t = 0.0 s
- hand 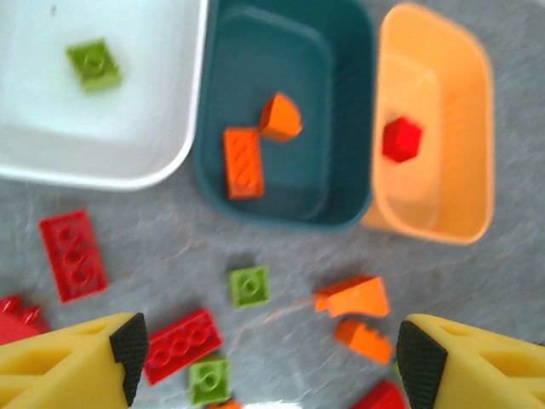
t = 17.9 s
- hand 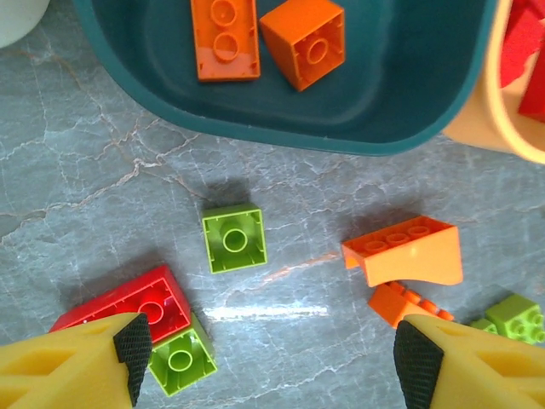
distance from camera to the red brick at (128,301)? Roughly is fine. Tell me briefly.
Maybe 176 millimeters.

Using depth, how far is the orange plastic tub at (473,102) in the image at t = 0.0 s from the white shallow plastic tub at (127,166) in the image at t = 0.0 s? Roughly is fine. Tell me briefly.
Just about 395 millimeters.

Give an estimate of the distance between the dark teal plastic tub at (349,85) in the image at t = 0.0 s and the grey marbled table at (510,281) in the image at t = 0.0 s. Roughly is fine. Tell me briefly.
roughly 353 millimeters

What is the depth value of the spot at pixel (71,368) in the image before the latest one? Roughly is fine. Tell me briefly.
Around 61 millimeters.

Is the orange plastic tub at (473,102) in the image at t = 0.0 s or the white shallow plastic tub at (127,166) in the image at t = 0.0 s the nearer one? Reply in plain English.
The white shallow plastic tub, by the look of it.

